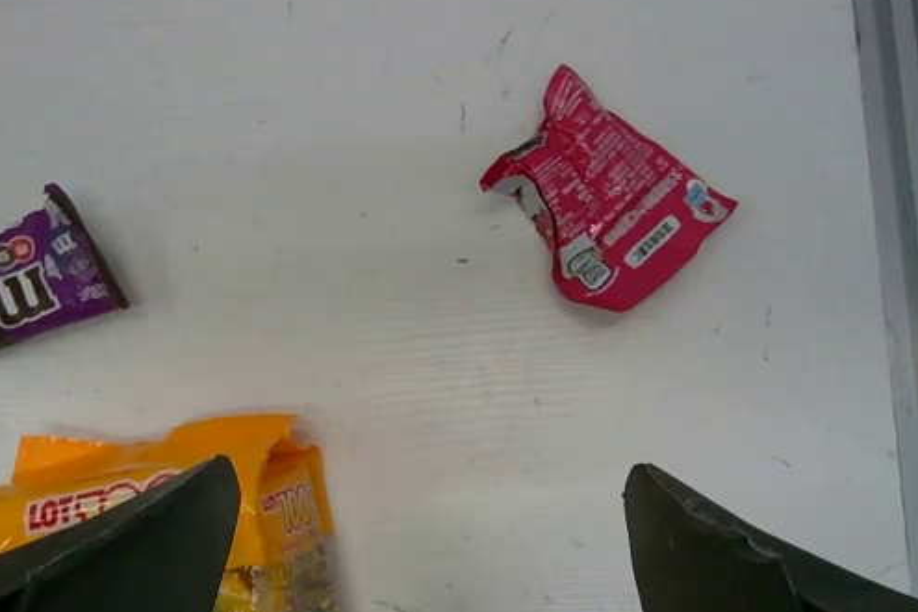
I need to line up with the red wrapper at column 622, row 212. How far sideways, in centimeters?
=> Right: 7.7 cm.
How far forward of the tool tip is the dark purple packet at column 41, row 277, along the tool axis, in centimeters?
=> 16.5 cm.
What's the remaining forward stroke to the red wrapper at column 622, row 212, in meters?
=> 0.189 m.
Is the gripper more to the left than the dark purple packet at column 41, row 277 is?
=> No.
